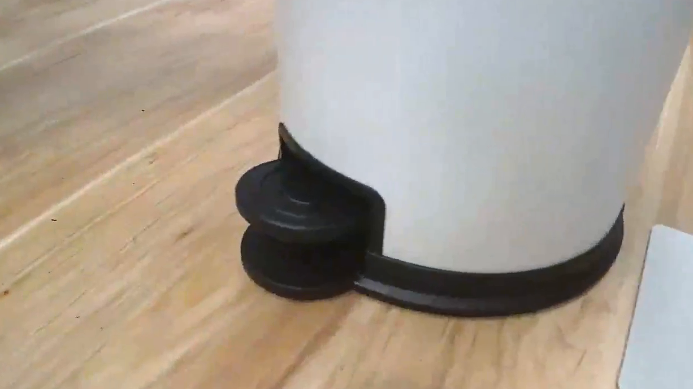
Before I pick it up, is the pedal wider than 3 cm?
Yes.
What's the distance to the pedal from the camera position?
Roughly 20.8 cm.
